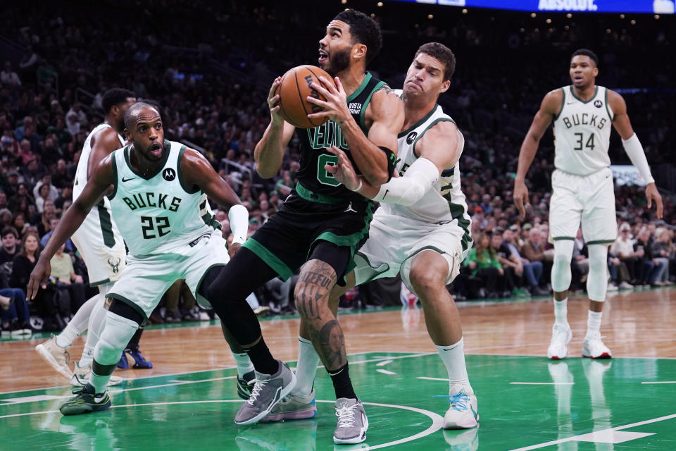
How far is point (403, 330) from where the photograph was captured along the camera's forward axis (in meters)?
10.7

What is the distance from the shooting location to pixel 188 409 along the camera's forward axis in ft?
17.8

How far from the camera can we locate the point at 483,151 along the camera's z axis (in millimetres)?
27625

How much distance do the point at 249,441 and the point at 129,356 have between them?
3.54 metres

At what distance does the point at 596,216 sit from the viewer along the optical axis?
745cm

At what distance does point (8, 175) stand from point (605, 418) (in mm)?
11604

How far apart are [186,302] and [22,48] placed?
1075cm

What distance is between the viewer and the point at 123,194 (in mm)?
5438

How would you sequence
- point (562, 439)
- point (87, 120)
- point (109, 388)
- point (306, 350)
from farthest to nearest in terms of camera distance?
point (87, 120) → point (109, 388) → point (306, 350) → point (562, 439)

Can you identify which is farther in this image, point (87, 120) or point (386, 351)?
point (87, 120)

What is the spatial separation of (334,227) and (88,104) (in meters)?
16.4

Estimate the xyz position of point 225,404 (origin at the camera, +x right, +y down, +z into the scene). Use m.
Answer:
(-0.72, 1.15, 5.58)

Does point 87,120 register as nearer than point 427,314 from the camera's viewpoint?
No

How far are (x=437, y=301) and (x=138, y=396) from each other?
8.16ft

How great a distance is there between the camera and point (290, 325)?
448 inches

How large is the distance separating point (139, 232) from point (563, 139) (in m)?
3.95

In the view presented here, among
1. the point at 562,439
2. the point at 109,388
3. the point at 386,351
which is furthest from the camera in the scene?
the point at 386,351

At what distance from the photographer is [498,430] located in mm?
4402

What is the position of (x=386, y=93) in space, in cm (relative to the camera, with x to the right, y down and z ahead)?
(26, -70, 461)

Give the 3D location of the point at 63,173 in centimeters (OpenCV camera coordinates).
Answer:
(-460, -88, 1455)

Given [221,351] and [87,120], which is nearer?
[221,351]

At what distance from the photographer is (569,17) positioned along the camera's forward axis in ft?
113

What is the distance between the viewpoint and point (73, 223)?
545 cm
